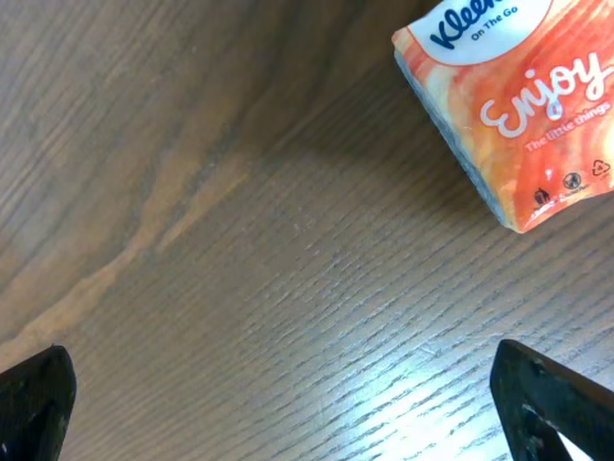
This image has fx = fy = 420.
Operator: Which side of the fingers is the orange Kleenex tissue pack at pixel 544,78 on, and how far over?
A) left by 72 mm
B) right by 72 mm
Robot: B) right by 72 mm
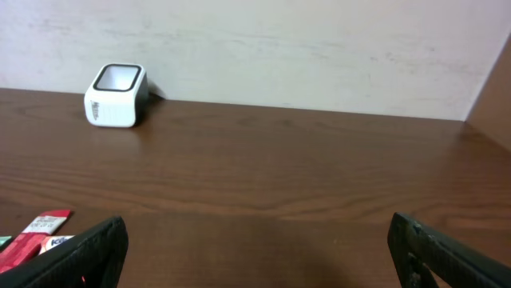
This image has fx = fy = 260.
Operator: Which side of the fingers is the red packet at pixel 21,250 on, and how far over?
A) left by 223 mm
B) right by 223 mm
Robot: A) left by 223 mm
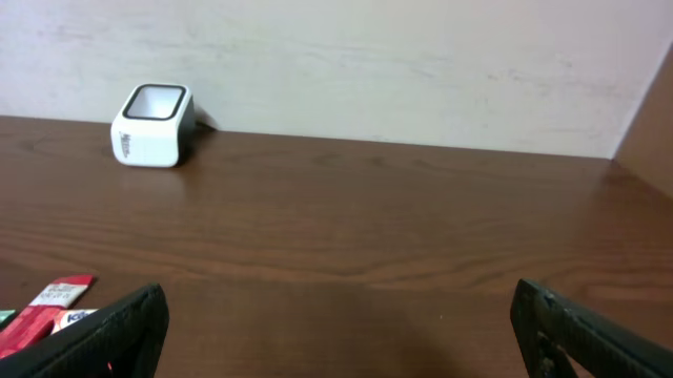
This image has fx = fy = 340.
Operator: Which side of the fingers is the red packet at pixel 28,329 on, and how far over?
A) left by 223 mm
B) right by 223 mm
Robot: A) left by 223 mm
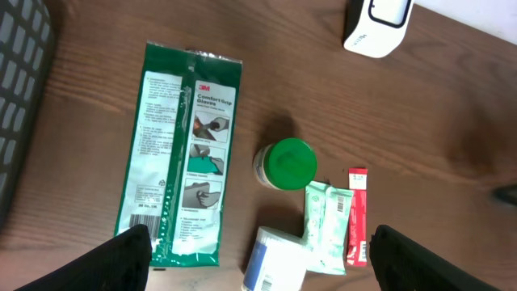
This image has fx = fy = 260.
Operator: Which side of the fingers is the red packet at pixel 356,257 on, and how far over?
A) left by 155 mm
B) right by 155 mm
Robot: B) right by 155 mm
